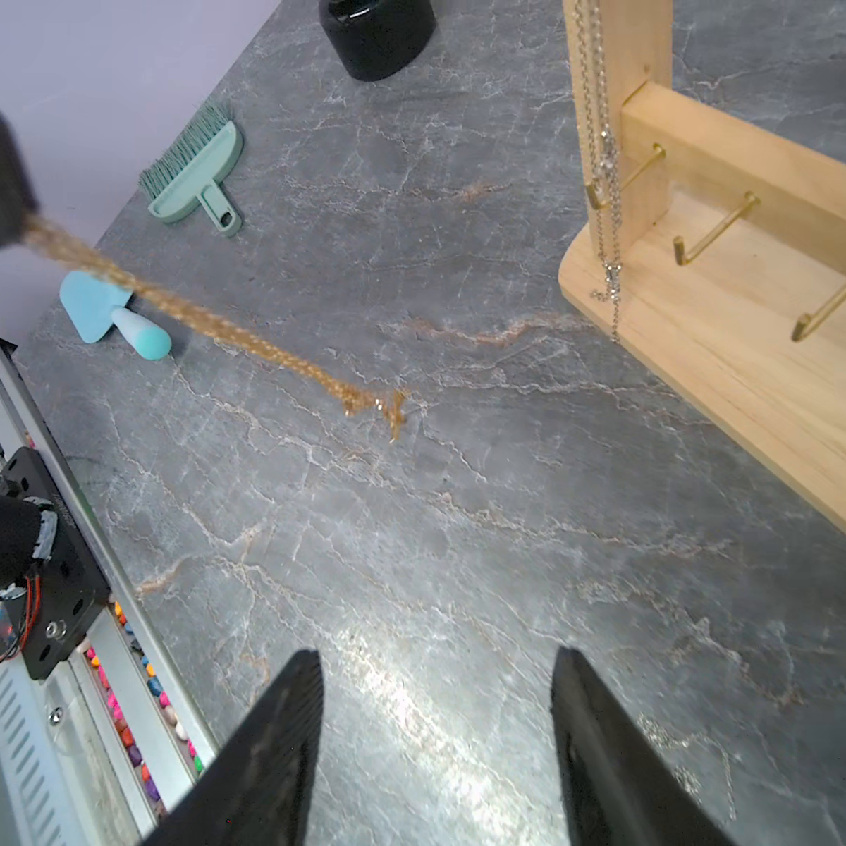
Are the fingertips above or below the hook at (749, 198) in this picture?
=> below
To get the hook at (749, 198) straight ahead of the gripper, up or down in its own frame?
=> up
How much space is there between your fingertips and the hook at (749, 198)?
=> 169mm
